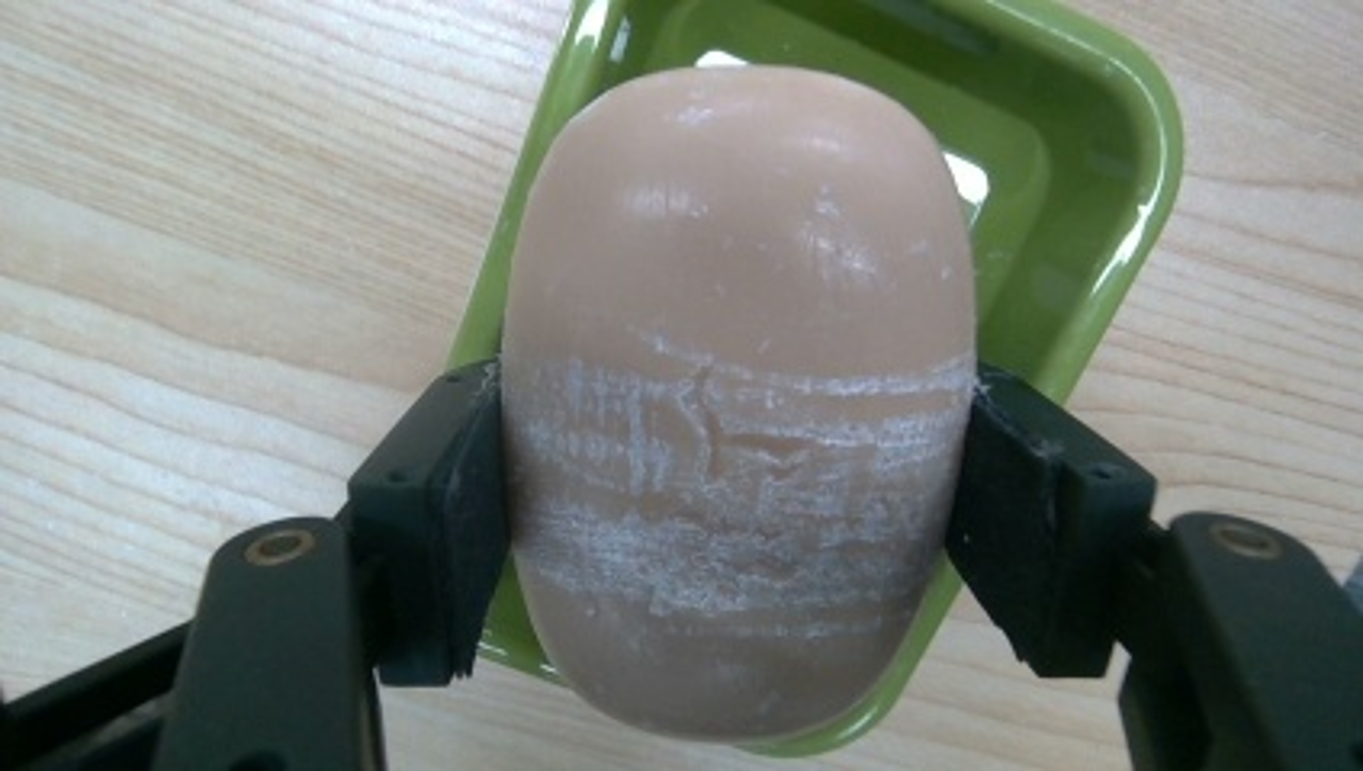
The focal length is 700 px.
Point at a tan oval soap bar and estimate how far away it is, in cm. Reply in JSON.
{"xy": [740, 342], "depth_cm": 7.1}
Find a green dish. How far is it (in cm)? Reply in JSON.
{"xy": [1033, 88], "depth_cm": 11.3}
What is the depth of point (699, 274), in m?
0.070
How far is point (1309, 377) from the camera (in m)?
0.149
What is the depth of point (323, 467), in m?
0.151
